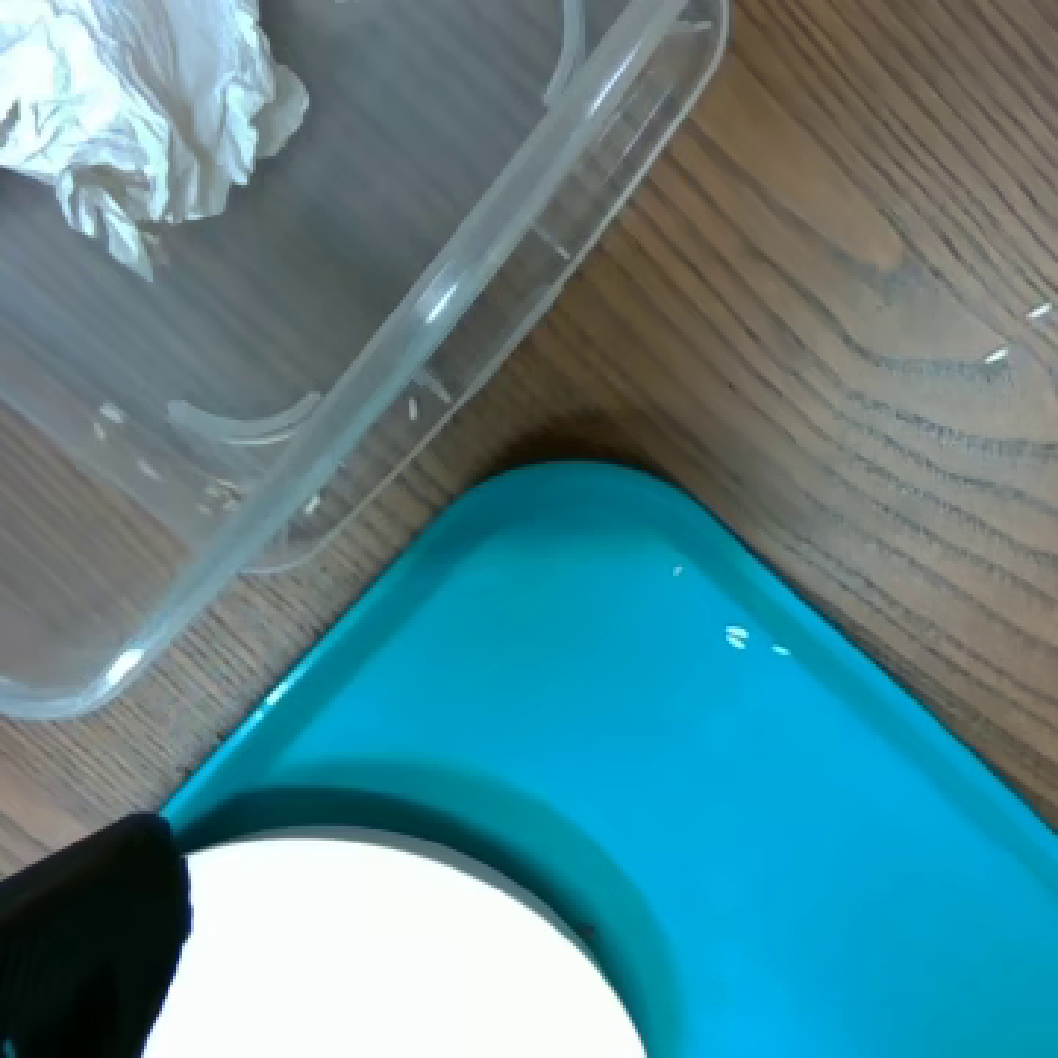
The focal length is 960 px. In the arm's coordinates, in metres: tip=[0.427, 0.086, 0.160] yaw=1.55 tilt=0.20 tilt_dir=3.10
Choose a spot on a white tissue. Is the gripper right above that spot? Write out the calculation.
White tissue: pixel (133, 101)
Spot straight below the gripper: (641, 506)
Error right in the picture ≈ -0.101 m
Error up in the picture ≈ 0.092 m
Picture right, in the arm's axes = (cos(yaw), sin(yaw)) = (cos(1.55), sin(1.55)) = (0.021, 1.000)
Picture up, in the arm's axes = (-sin(yaw), cos(yaw)) = (-1.000, 0.021)
Move = error right × picture right + error up × picture up = -0.101 × (0.021, 1.000) + 0.092 × (-1.000, 0.021) = (-0.094, -0.099) m
New position = tip + move = (0.427, 0.086) + (-0.094, -0.099) = (0.333, -0.013) m
Length of the move = √((-0.094)² + (-0.099)²) = 0.137 m
Lined up (within 0.02 m)? 0.137 ≥ 0.02, so no
